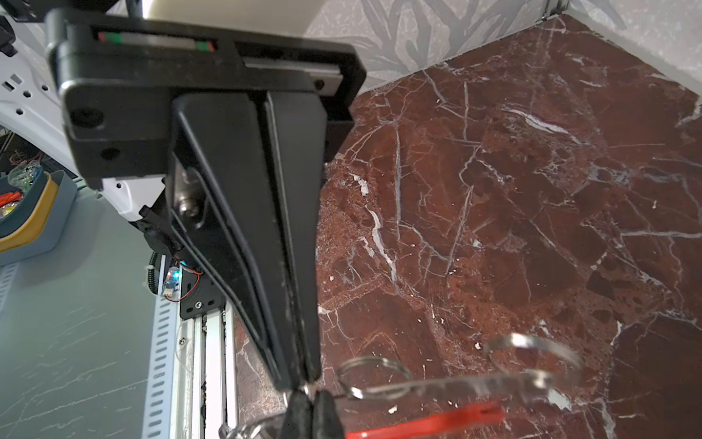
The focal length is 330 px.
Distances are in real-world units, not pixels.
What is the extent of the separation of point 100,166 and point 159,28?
49 mm

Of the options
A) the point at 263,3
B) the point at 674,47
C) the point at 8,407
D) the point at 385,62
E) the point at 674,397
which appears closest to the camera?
the point at 263,3

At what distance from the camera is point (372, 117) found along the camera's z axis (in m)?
0.629

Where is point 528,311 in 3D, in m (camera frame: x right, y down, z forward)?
(0.195, 0.097, 0.402)

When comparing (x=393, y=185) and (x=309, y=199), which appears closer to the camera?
(x=309, y=199)

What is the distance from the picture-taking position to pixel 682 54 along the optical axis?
56.9 centimetres

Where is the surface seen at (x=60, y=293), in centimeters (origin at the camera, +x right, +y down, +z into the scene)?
(-52.1, 12.4, 52.8)

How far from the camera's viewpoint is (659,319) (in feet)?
1.249

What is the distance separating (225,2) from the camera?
3.40 inches

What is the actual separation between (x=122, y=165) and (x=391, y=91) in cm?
61.4

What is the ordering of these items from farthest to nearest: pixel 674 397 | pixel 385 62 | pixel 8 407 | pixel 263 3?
1. pixel 385 62
2. pixel 8 407
3. pixel 674 397
4. pixel 263 3

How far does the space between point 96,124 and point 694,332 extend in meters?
0.508

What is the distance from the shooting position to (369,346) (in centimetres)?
40.6

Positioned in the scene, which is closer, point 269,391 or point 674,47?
point 269,391

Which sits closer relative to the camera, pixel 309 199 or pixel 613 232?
pixel 309 199

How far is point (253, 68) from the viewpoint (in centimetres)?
9.6

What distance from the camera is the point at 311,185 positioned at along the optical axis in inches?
3.88

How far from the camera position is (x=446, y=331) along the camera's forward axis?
403 millimetres

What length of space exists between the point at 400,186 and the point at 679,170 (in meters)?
0.332

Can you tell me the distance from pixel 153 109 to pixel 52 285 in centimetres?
68.9

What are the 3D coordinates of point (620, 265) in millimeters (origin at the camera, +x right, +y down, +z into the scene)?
(297, 48, 415)

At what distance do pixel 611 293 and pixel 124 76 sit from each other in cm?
47.8

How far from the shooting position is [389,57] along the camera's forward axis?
721 mm
